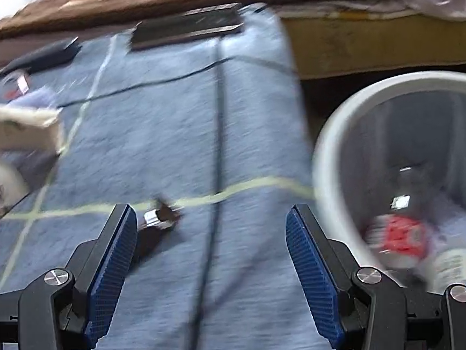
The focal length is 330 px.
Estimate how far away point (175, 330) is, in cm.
14.3
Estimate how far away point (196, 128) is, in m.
0.271
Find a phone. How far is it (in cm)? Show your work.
Position in the image: (220, 20)
Opposite edges: (131, 36), (242, 16)
Size in the image = √((242 - 131)² + (36 - 16)²) = 113 px
Actual size ≈ 15.7 cm
Depth = focal length · actual size / size in the image = 330 · 15.7 / 113 = 45.8 cm
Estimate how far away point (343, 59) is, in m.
0.742
